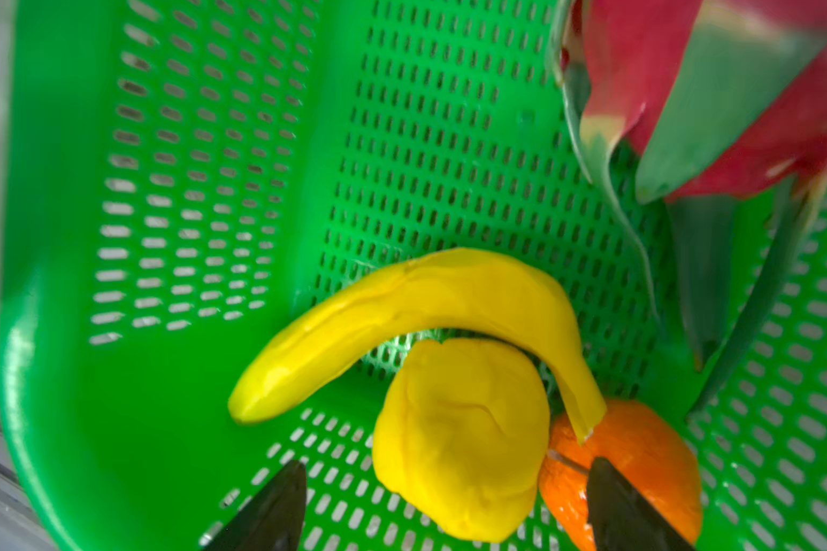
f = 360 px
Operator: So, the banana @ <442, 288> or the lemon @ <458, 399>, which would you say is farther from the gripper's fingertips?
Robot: the banana
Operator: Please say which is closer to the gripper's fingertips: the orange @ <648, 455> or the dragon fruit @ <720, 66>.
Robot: the orange
